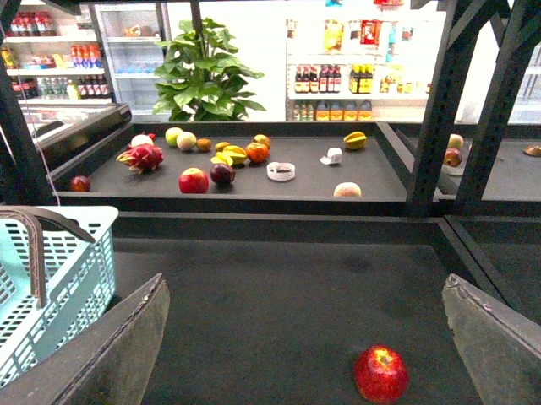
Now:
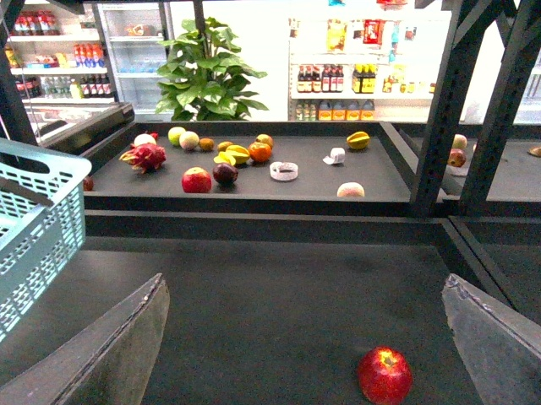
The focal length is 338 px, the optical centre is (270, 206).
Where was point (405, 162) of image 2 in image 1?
[401, 162]
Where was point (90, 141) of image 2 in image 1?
[87, 141]
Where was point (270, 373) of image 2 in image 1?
[267, 372]
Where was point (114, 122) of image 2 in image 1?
[111, 123]
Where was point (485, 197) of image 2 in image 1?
[481, 196]
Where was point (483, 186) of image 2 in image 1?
[478, 185]
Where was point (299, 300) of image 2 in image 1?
[296, 300]
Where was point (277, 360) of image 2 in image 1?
[274, 360]
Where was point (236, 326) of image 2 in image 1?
[233, 325]
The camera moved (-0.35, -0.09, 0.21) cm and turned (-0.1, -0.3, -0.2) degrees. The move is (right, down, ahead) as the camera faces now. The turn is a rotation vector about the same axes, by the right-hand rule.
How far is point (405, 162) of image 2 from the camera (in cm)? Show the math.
Match in image 1: (401, 162)
Lens distortion: small
With the camera's turn undone = (401, 162) rotated by (0.1, 0.3, 0.2) degrees = (403, 162)
Disparity in x = 403 - 405 = -2 px, too small to triangulate
Depth by eye: about 114.8 cm
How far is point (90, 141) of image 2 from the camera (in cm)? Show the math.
Match in image 1: (87, 141)
Lens distortion: small
With the camera's turn undone = (87, 141) rotated by (0.1, 0.3, 0.2) degrees = (89, 140)
Disparity in x = 89 - 90 = -1 px, too small to triangulate
Depth by eye: about 136.9 cm
